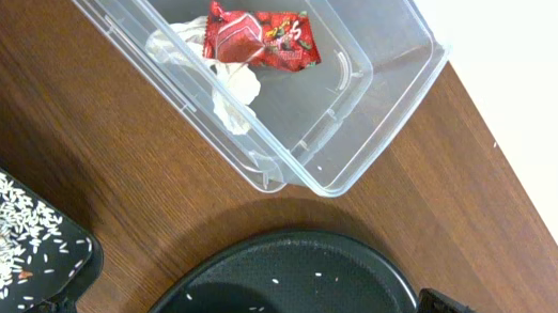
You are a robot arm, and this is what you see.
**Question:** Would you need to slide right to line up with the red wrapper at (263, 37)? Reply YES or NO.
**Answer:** YES.

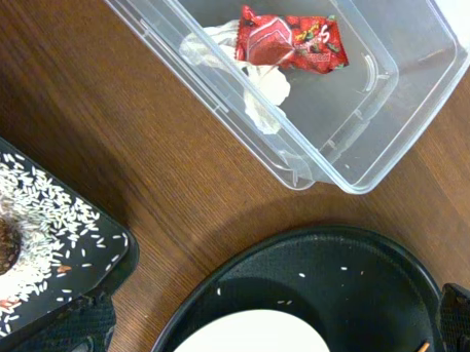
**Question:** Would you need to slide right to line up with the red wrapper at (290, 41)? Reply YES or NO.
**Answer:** YES.

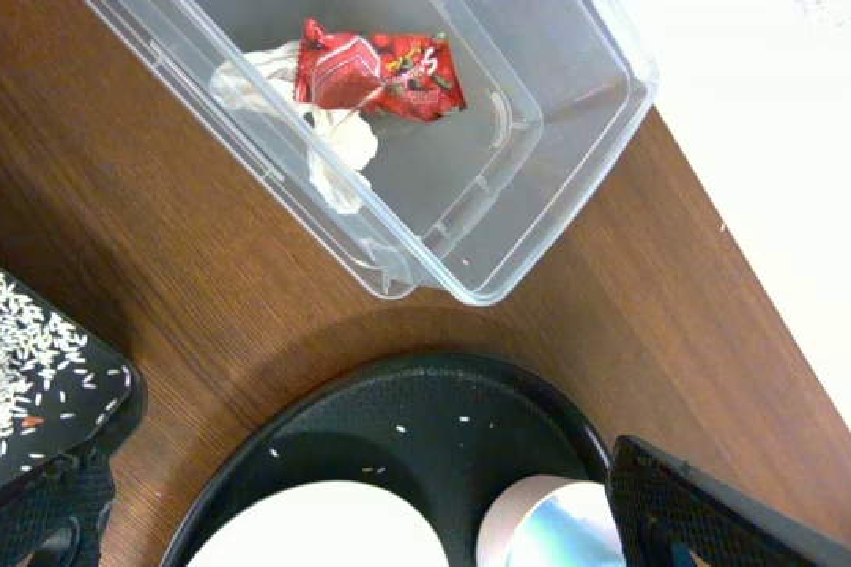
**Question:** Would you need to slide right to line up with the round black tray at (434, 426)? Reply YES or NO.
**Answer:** YES.

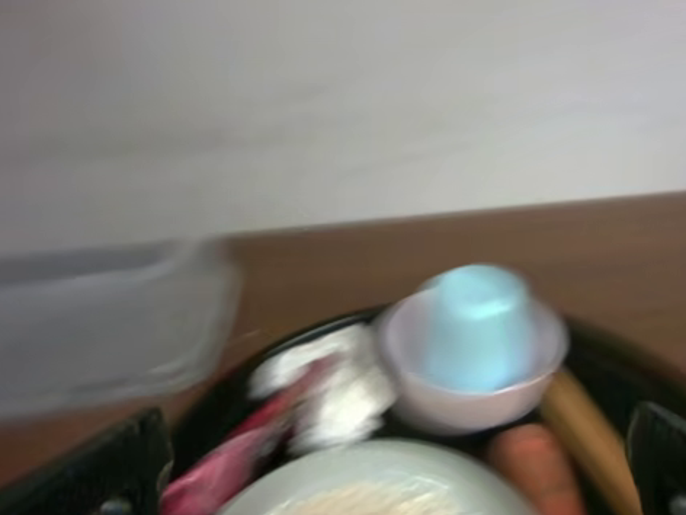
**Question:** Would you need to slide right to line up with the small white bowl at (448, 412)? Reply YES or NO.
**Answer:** YES.

